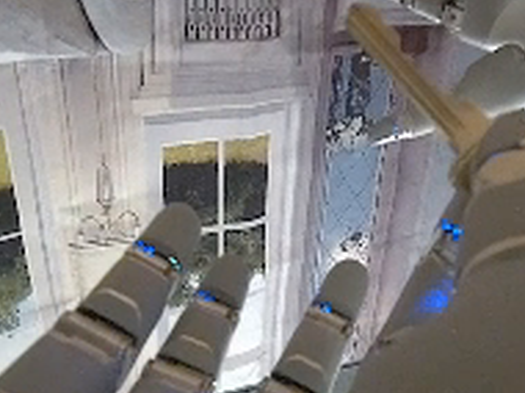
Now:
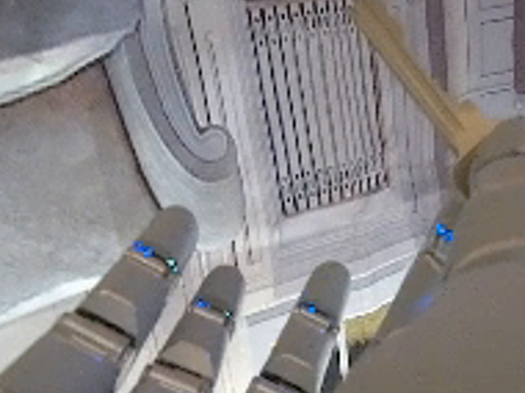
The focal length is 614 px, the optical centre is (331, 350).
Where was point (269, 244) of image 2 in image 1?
[170, 61]
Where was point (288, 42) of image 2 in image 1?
out of view
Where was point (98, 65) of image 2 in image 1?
out of view
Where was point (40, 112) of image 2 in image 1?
out of view
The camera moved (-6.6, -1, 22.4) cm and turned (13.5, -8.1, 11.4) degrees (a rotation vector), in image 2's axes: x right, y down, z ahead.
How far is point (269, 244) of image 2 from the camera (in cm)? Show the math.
Same point in image 1: (170, 61)
Lens distortion: small, but non-square pixels can throw off triangulation
Estimated depth ≈ 61.3 cm
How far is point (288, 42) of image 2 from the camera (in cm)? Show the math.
Same point in image 1: out of view, so can't triangulate
Estimated depth ≈ 57.9 cm
